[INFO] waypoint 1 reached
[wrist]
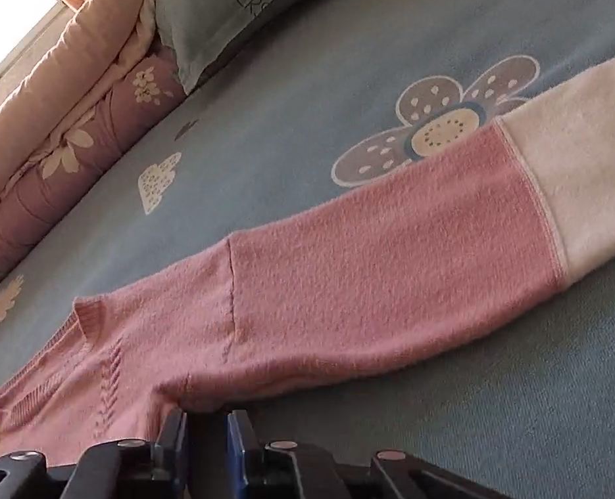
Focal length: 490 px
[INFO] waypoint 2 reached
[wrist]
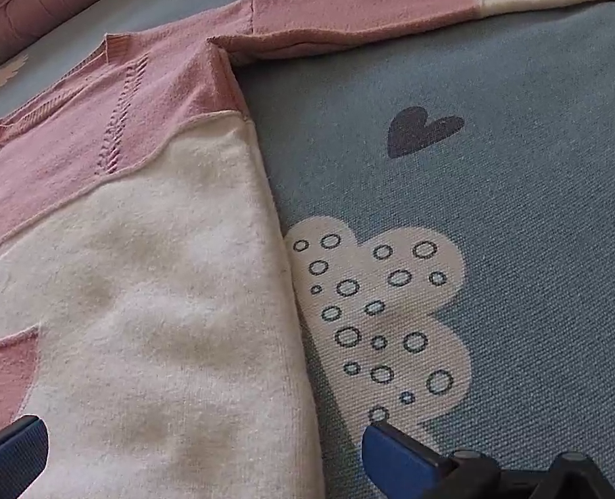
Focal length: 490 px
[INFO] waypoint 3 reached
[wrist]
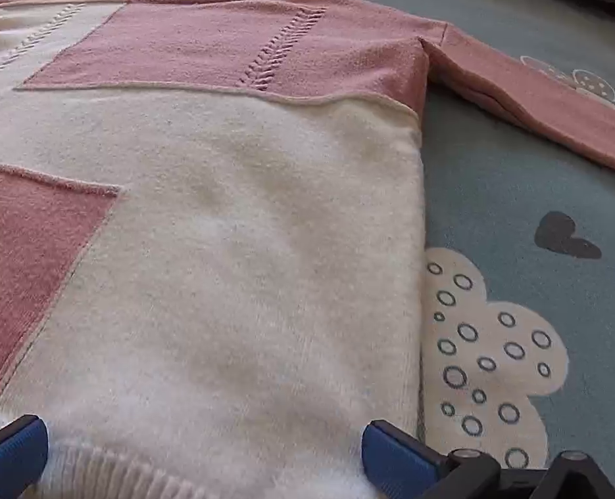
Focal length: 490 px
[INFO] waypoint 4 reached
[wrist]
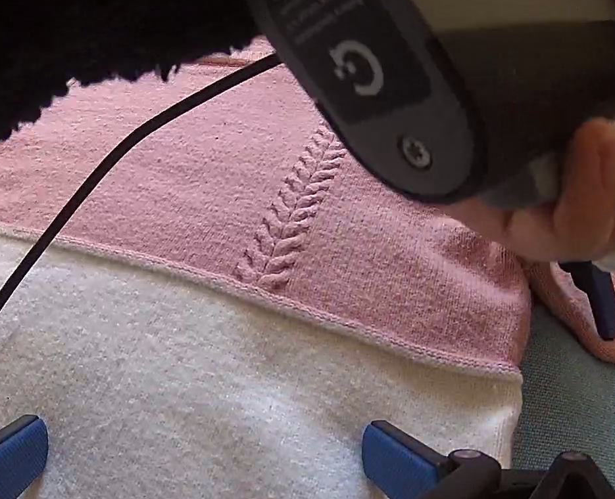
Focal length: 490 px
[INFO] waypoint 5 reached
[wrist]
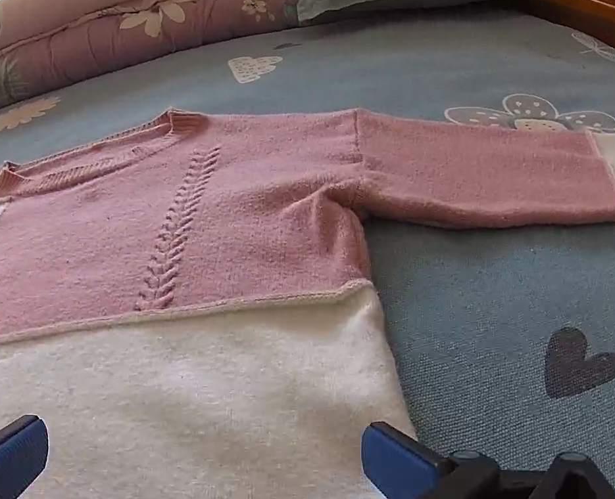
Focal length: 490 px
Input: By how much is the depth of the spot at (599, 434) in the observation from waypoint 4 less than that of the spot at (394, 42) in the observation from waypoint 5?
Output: 44.7 cm
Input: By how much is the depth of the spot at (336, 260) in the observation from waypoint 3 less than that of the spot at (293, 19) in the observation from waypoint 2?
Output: 15.6 cm
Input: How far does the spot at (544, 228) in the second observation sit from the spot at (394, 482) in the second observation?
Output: 12.1 cm
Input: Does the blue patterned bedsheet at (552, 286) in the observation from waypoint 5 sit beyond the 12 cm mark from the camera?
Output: Yep
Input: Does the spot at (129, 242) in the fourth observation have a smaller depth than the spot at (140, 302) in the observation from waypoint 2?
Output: Yep
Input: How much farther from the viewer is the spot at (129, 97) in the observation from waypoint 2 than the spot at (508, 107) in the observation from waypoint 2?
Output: 14.9 cm
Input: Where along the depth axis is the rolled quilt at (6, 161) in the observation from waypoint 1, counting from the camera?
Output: 73.8 cm
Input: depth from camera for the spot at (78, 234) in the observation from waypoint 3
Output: 20.0 cm
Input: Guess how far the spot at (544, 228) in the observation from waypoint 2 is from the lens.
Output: 18.1 cm
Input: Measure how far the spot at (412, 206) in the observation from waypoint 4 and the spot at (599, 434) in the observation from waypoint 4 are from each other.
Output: 13.2 cm
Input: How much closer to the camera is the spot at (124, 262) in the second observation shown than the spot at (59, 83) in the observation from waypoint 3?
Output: 5.2 cm
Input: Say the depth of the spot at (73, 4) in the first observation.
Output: 182.9 cm
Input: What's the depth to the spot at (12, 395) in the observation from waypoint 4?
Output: 13.5 cm
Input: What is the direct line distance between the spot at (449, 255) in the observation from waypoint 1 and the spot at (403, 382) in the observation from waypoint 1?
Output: 6.2 cm
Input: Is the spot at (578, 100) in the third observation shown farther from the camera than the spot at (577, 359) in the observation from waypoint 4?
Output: Yep
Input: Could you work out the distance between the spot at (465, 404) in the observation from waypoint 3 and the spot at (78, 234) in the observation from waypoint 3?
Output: 17.5 cm
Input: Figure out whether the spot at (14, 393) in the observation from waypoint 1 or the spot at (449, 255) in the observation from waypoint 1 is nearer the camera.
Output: The spot at (449, 255) in the observation from waypoint 1
